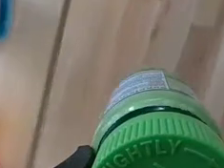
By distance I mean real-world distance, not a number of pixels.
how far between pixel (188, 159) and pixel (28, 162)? 38.9 cm
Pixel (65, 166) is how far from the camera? 8.6 cm
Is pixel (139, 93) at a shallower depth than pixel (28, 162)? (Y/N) Y
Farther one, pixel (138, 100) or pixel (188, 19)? pixel (188, 19)
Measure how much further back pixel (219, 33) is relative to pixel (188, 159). 30.5 cm
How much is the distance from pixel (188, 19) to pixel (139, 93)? 31.0 cm
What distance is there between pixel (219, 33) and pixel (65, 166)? 33.9 cm
